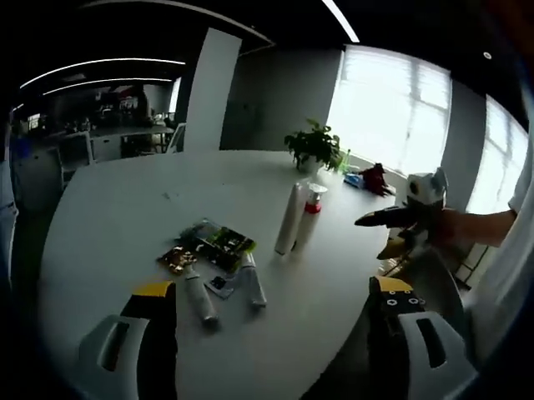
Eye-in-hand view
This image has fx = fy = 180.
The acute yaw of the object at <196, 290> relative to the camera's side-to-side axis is 54°.
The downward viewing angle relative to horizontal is 25°.
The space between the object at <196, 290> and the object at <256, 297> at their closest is 59 millimeters.
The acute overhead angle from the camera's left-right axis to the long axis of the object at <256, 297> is 75°.
